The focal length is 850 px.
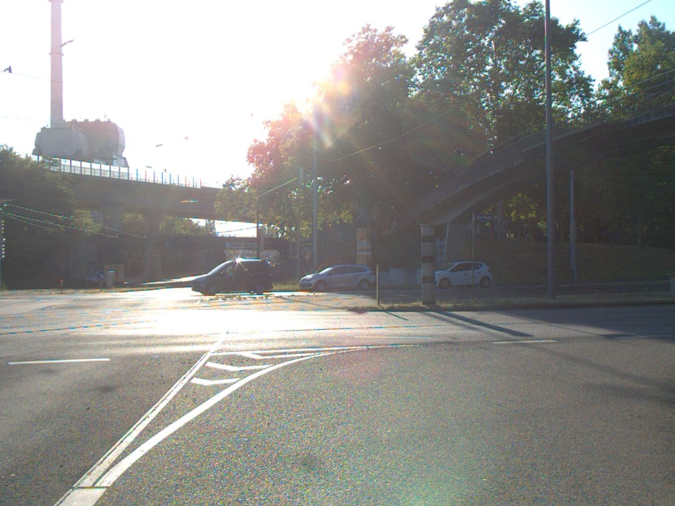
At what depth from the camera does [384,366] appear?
12.4m

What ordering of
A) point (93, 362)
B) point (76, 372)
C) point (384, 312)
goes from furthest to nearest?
point (384, 312) → point (93, 362) → point (76, 372)

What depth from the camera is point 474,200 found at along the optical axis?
58124 millimetres

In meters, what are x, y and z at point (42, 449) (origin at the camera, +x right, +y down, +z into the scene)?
(-2.45, 1.56, 7.04)

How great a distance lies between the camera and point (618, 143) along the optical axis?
120ft

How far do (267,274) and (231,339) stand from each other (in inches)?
1066

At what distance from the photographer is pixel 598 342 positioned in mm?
16434

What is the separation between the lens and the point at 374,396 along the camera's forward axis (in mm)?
9789

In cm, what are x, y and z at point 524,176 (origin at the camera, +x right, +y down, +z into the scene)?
(1061, -414, 4827)

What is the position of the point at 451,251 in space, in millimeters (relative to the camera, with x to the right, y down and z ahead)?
(8849, -126, 66047)

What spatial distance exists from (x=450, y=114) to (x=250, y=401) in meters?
58.9

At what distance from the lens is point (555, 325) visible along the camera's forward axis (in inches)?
802

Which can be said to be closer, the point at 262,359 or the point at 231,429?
the point at 231,429

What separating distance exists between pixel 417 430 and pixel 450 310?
58.9ft

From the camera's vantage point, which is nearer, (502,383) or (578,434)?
(578,434)

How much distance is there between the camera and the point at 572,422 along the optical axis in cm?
836

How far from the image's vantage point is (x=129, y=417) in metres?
8.44

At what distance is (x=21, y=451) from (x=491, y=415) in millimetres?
4499

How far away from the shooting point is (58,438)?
290 inches

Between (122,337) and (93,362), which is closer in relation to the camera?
(93,362)

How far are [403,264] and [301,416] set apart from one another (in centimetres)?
6253

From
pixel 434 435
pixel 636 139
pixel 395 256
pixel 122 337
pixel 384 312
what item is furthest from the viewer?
pixel 395 256

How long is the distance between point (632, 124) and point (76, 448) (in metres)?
29.5
